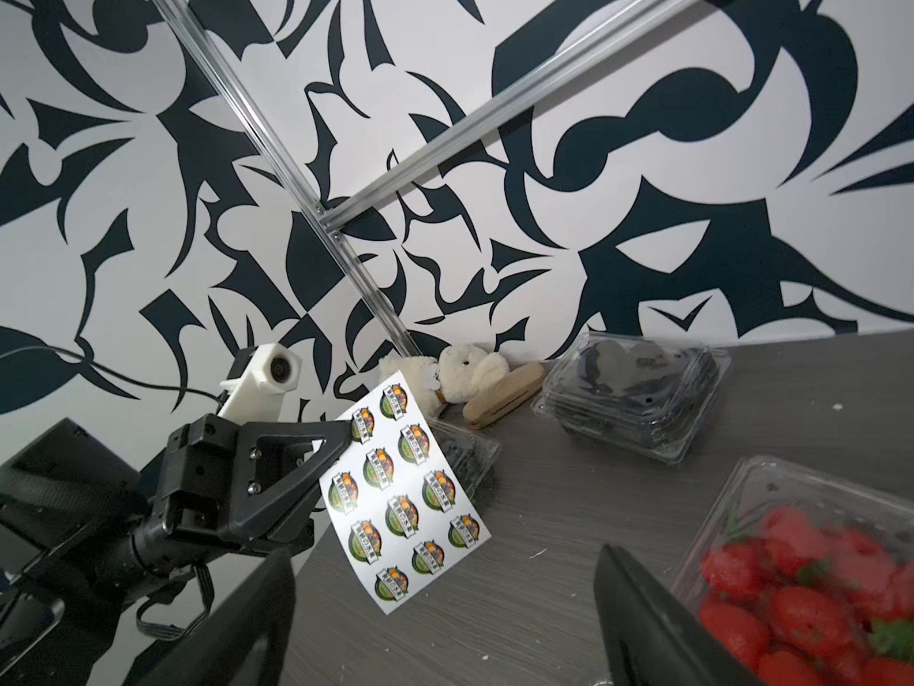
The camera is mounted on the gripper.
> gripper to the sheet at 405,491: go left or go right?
left
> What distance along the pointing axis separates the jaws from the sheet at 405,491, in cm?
~9.7 cm
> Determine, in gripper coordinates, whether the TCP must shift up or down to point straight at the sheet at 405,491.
down
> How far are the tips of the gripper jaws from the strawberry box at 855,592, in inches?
~13.4 in
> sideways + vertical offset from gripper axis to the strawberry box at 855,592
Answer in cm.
27.4 cm right and 17.2 cm down
